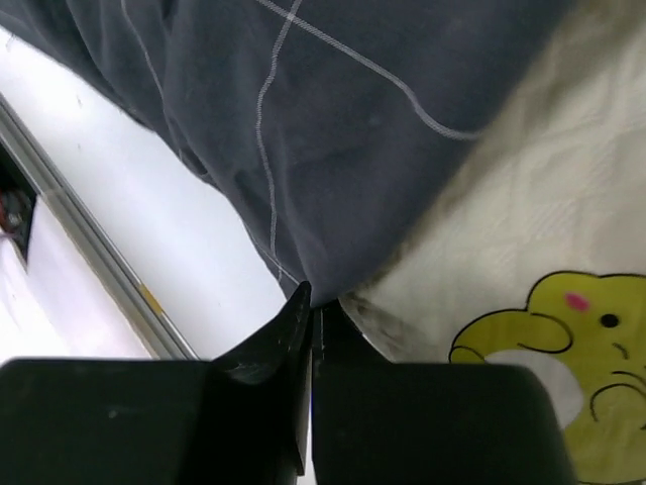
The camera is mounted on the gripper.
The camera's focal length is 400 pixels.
> Quick one: depth of the pillowcase at pixel [333, 111], in cm? Round it.
10
> how far apart the pillowcase at pixel [333, 111] and the pillow at pixel [545, 222]
In cm, please. Round it.
6
> Identify whichever of the point at [147, 171] and the pillow at pixel [545, 222] lies farther from the camera.
point at [147, 171]
> What depth would a depth sensor at the camera report for the point at [91, 326], in cm? Round it.
40
> For this photo, is the point at [430, 170] or the point at [67, 39] closer to the camera?
point at [430, 170]
> Does the point at [515, 90] lie beyond 4.8 cm of the camera?
yes
> Does the point at [630, 139] lie farther from the camera than the point at [218, 45]?
no
